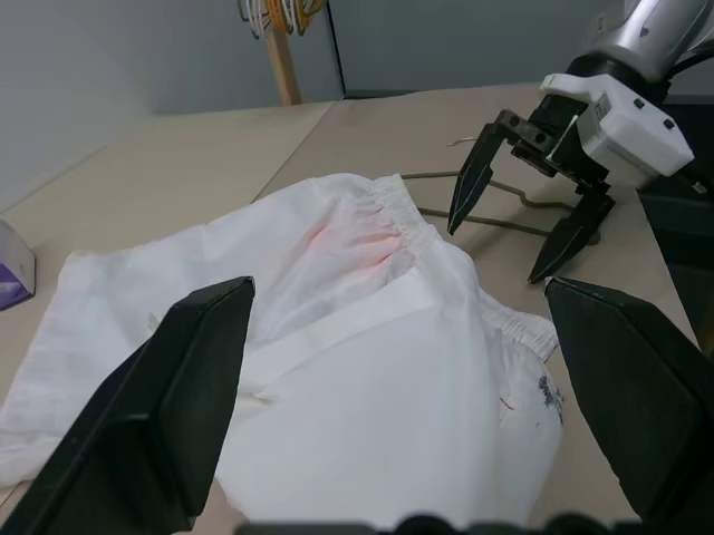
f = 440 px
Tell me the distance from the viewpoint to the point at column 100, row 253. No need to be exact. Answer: The camera is 47 centimetres from the point at column 100, row 253.
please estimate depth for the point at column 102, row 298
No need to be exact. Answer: 40 centimetres from the camera.
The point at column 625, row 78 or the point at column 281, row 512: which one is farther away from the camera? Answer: Looks like the point at column 625, row 78.
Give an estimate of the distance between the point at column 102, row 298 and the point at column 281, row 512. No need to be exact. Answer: 29 centimetres or so.
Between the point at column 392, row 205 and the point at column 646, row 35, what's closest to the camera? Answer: The point at column 646, row 35, I think.
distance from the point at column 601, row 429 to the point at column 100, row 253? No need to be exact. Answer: 51 centimetres or so.
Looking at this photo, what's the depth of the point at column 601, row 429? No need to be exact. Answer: I'd estimate 8 centimetres.
